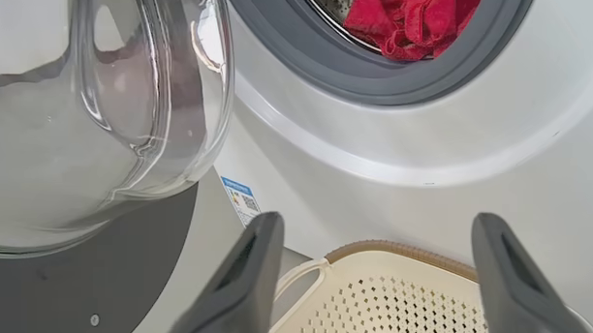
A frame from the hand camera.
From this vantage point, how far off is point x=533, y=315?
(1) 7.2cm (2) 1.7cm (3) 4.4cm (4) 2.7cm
1
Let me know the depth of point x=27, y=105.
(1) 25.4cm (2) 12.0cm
1
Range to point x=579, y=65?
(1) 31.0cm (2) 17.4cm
1
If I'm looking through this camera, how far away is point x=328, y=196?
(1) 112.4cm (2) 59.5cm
2
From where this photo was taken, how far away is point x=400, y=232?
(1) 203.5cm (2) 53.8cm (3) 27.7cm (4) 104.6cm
2
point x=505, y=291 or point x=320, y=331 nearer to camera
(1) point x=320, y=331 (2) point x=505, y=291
2
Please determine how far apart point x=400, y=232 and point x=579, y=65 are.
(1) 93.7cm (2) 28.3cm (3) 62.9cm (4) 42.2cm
2
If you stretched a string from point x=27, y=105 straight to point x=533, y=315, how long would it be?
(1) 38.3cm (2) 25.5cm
2
